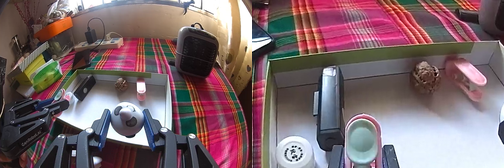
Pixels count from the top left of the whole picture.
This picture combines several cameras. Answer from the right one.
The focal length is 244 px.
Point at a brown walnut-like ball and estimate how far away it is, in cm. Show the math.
Location: (424, 77)
Edges: (411, 71), (438, 86)
Apparent size = sqrt((438 - 411)^2 + (86 - 71)^2) = 31 px
Real size ≈ 2.7 cm
Distance = focal length * real size / apparent size = 244 * 2.7 / 31 = 21.3 cm
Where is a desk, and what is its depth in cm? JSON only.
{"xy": [362, 20], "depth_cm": 30.5}
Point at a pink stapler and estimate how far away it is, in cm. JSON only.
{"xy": [465, 79], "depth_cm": 21.6}
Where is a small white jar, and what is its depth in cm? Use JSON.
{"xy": [294, 158], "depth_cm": 15.3}
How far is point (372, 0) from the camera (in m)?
0.356
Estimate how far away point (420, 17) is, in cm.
32.3
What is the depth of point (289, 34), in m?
0.278
